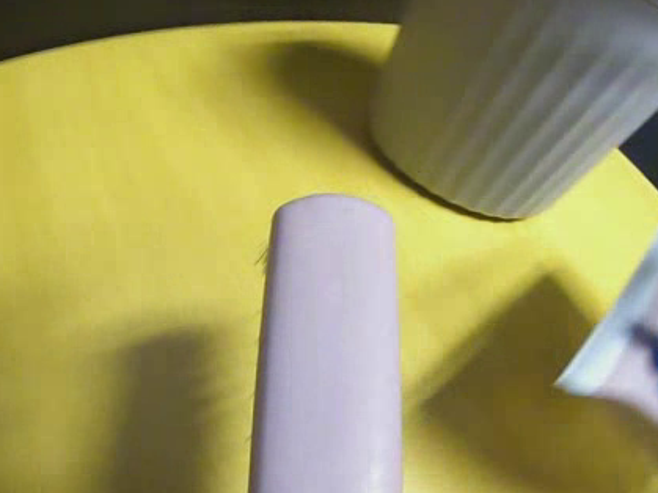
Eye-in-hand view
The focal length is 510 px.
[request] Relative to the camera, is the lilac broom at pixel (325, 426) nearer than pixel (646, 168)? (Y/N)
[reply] Y
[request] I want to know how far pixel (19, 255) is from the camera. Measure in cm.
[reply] Roughly 25.1 cm.
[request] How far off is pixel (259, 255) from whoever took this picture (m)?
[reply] Approximately 0.284 m.
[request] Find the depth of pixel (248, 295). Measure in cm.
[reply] It's 26.4 cm away.
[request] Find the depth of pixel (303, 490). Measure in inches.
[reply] Approximately 3.6 in.
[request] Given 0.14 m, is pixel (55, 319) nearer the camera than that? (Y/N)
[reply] N
